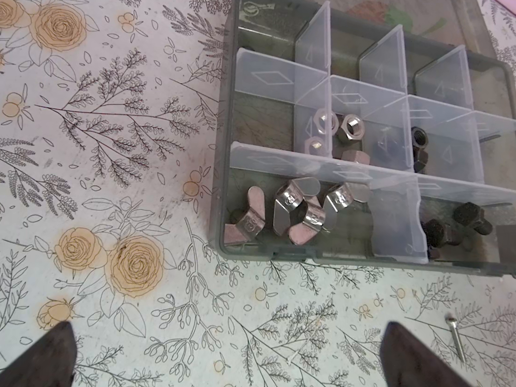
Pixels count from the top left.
Q1. L/R offset to the stubby silver screw at pixel 452,319 from the tips, in centimeters? Roughly is fine. Reply in plain English.
A1. From here, 20 cm right.

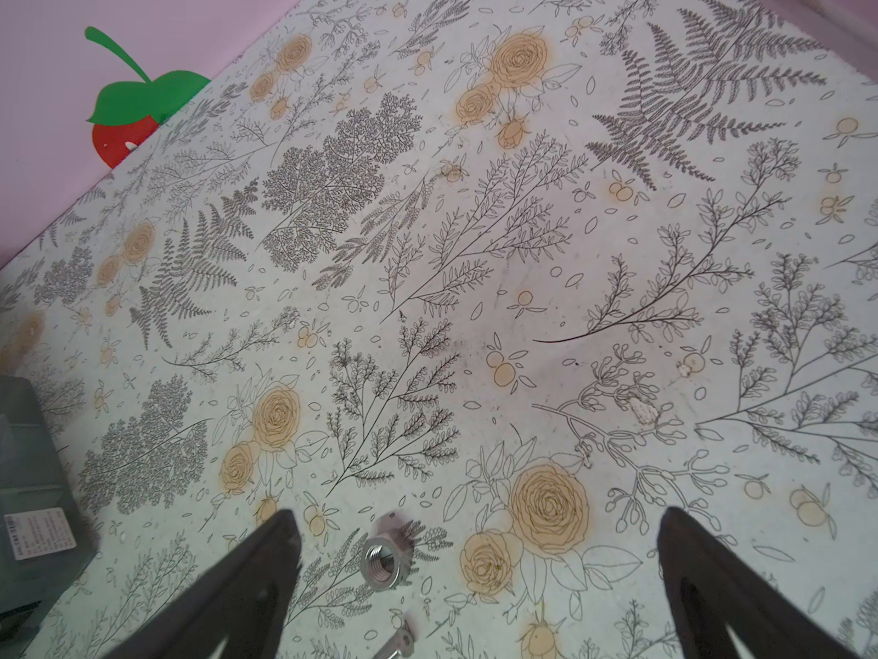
Q2. L/R offset to the silver nut at pixel 388,550 from the tips, in centimeters? Roughly is fine. Reply in plain English.
A2. From here, 5 cm left.

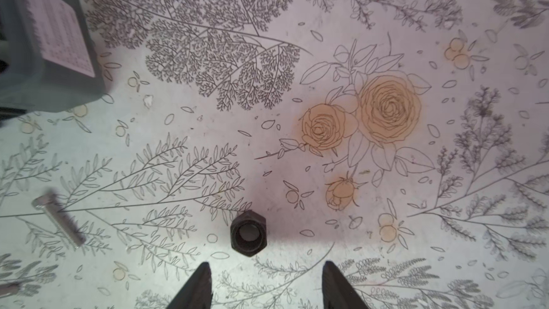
Q3. L/R offset to the silver screw at pixel 47,207 from the tips, in centimeters? Roughly is fine. Reply in plain English.
A3. From here, 14 cm left.

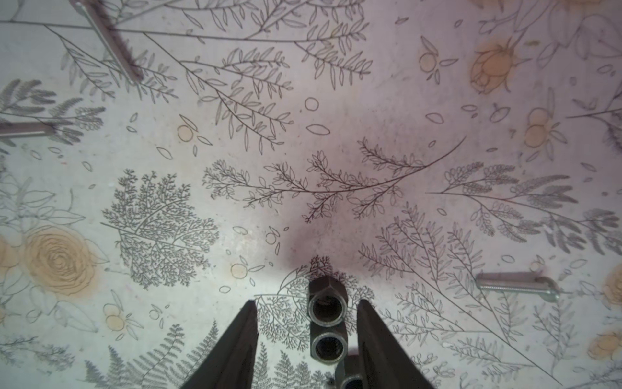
Q4. L/R offset to the silver screw at pixel 543,287 from the tips, in centimeters? Roughly is fine. Reply in plain English.
A4. From here, 13 cm right.

